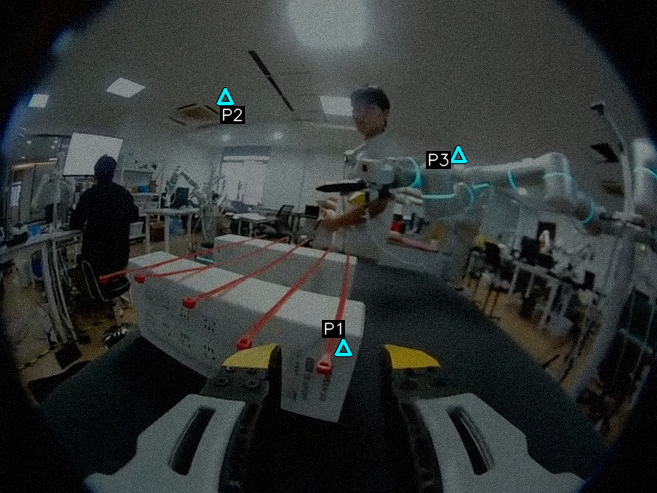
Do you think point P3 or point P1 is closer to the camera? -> Point P1.
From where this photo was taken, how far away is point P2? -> 2.39 m.
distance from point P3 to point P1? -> 4.94 m.
